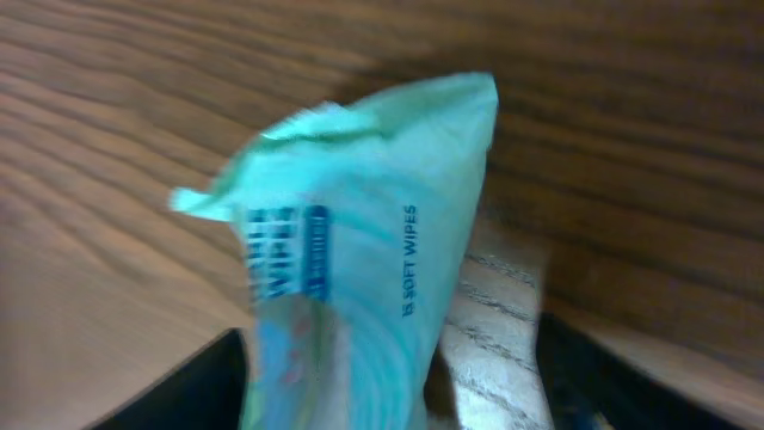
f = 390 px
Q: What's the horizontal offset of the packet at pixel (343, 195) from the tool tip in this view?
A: Left by 0.007 m.
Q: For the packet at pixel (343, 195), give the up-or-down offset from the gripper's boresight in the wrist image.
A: Up by 0.043 m.
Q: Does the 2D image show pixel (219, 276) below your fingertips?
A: No.
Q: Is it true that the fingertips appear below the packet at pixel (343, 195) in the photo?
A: Yes.
